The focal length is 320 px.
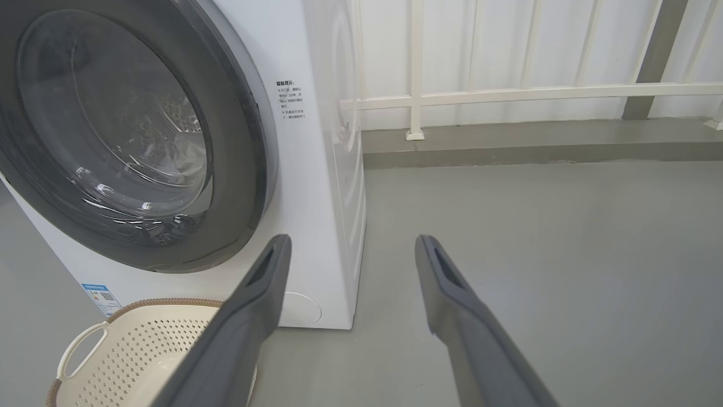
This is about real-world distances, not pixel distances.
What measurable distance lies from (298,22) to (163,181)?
0.324 meters

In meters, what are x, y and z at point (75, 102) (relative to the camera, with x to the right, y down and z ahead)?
(-0.416, -0.146, 0.414)

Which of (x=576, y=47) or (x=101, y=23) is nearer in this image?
(x=101, y=23)

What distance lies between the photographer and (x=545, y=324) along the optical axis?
0.572 meters

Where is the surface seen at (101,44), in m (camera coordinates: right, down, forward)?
(-0.315, -0.192, 0.343)

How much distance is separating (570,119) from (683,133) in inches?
11.92

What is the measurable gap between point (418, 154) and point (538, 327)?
1.955 feet

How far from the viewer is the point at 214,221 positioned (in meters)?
0.420

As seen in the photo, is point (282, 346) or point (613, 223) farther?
point (613, 223)

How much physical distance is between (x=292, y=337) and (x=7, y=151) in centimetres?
53.9

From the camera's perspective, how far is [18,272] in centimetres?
81.0

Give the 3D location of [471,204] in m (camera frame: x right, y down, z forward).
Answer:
(0.304, 0.001, 0.888)

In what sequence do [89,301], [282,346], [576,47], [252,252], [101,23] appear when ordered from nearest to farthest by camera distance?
[101,23]
[252,252]
[282,346]
[89,301]
[576,47]

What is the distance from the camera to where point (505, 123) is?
1.101 meters

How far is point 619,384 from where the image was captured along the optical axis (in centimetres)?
47.4

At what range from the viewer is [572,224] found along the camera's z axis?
2.578 feet

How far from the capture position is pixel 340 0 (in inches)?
18.70

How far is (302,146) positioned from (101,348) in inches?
19.55

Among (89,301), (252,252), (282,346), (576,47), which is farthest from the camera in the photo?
(576,47)

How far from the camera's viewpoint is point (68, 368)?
0.597 m

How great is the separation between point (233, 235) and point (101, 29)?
0.953ft

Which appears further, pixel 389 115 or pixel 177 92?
pixel 389 115

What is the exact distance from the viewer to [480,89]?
1.015 metres
